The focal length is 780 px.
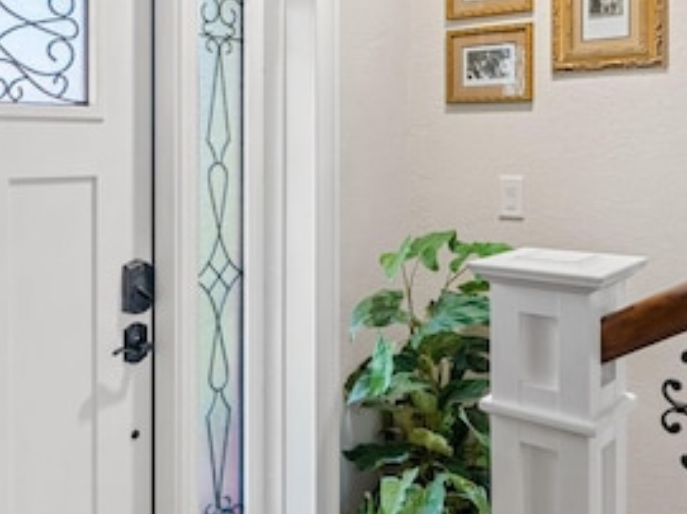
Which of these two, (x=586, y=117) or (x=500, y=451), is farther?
(x=586, y=117)

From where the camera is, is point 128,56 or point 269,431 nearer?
point 128,56

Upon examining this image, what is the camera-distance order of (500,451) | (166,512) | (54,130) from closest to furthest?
(500,451) < (54,130) < (166,512)

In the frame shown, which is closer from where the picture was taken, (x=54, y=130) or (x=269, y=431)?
(x=54, y=130)

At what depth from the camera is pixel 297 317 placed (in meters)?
2.19

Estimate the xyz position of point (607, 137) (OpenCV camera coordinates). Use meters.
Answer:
(0.73, -0.34, 2.22)

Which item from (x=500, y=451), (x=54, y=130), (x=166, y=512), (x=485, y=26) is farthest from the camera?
(x=485, y=26)

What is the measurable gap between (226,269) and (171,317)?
0.99ft

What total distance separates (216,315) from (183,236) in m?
0.34

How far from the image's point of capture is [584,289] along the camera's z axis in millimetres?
1220

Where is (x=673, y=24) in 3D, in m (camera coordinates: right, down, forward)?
(0.87, -0.63, 2.08)

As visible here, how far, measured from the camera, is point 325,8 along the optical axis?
2076mm

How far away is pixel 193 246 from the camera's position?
189 centimetres

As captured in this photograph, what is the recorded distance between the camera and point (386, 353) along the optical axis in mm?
2133

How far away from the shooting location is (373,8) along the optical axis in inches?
91.2

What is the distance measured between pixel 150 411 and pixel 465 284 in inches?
36.6

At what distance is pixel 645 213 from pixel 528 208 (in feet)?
1.06

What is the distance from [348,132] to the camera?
2.27 m

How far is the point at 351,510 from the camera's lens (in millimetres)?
2382

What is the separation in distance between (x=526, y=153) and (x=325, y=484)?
111 centimetres

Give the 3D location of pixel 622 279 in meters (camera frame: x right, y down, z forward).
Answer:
(0.43, 0.03, 1.26)

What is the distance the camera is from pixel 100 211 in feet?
5.78

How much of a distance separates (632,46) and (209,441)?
1.56 metres
